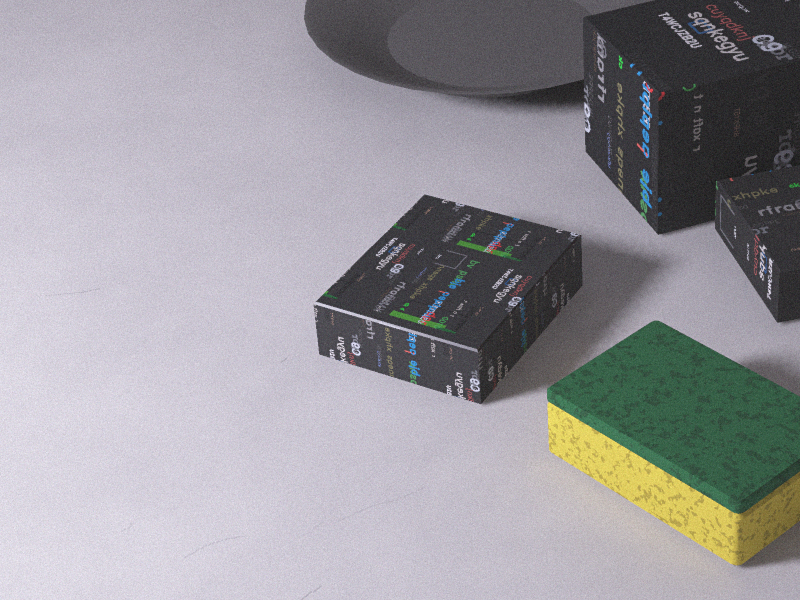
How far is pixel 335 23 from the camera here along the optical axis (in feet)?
3.460

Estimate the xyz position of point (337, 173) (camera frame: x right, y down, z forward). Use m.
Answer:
(-0.029, -0.060, 0.970)

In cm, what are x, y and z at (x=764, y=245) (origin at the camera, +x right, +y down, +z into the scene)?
(15.0, -2.3, 84.9)

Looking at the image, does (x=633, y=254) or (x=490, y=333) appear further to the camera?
(x=633, y=254)

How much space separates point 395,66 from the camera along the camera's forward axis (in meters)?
1.036

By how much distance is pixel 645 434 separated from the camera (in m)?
0.749

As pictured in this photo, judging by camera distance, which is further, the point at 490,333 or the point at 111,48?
the point at 111,48

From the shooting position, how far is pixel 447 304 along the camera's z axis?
2.723ft

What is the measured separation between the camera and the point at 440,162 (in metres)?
0.971

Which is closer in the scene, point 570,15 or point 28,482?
point 28,482

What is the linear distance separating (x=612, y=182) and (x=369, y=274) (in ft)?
0.492

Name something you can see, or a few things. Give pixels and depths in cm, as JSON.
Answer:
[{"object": "sponge", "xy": [684, 438], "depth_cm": 74.5}]

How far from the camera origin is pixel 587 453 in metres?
0.771

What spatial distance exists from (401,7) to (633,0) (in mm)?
123

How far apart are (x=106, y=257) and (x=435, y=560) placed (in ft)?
0.838

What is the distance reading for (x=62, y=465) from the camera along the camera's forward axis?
2.648 ft

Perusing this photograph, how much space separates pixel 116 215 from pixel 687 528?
0.338 meters

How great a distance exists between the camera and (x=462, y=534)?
75.8 cm
